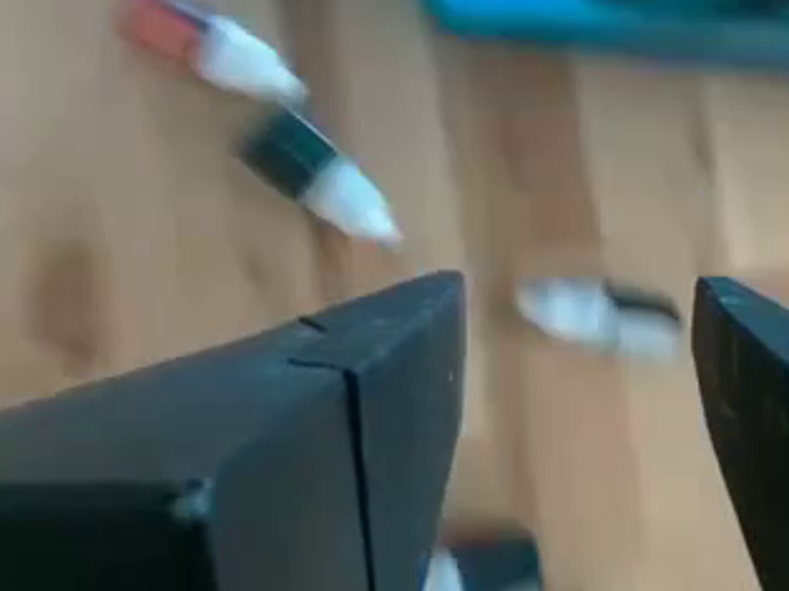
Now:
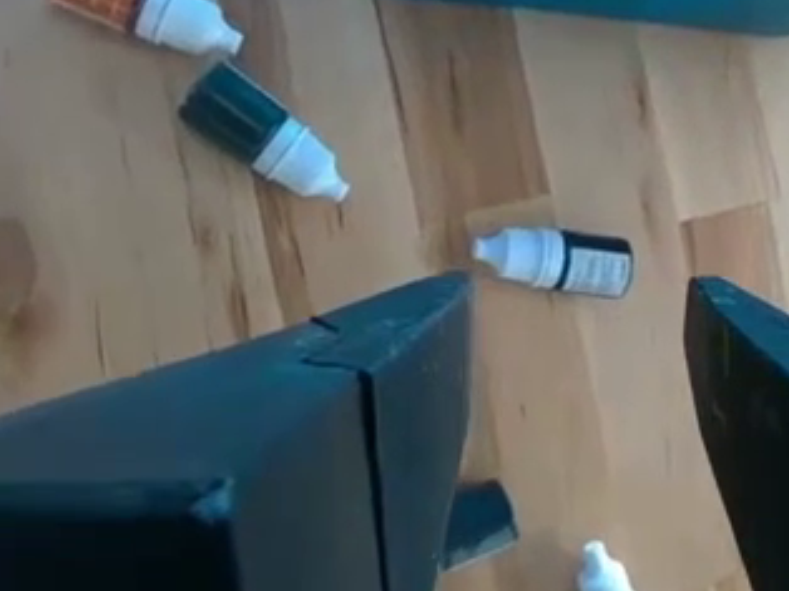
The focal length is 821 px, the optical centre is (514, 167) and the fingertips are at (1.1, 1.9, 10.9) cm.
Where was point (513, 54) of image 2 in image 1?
[571, 100]
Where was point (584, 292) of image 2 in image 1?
[635, 349]
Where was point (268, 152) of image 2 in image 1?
[314, 189]
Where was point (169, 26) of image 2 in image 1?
[223, 67]
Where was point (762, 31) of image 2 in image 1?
out of view
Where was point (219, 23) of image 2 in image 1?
[274, 65]
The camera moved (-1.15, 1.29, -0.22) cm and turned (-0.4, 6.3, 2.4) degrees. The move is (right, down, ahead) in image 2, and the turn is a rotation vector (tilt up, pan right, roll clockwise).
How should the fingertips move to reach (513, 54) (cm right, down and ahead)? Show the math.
Match in image 1: (571, 100)
Lens distortion: small
Corrected for the turn = (571, 100) rotated by (0.4, -6.3, -2.4) degrees = (478, 94)
Shift in y = 94 - 54 = 40 px
Pixels from centre = 94 - 167 = -73 px
Depth = (focal length * move down - pixels from centre * move ahead) / shift = (821 * 1.29 - (-73) * (-0.22)) / 40 = (1059.09 - 16.06) / 40 = 1043.03 / 40 = 26.1 cm
Right of the camera = (x - centre x) * depth / focal length = (513 - 514) * 26.1 / 821 = 0.0 cm
Down from the camera = (y - centre y) * depth / focal length = (54 - 167) * 26.1 / 821 = -3.6 cm
From the fingertips = (right, down, depth) - fingertips = (0.0, -3.6, 26.1) - (1.1, 1.9, 10.9) = (-1.1, -5.5, 15.2) cm
Between the fingers? no
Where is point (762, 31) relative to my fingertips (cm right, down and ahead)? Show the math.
Match in image 1: out of view, so can't triangulate
Estimated depth: about 29.1 cm
Right of the camera = (x - centre x) * depth / focal length = (762 - 514) * 29.1 / 821 = 8.8 cm
Down from the camera = (y - centre y) * depth / focal length = (31 - 167) * 29.1 / 821 = -4.8 cm
From the fingertips = (right, down, depth) - fingertips = (8.8, -4.8, 29.1) - (1.1, 1.9, 10.9) = (7.7, -6.7, 18.2) cm
Between the fingers? no
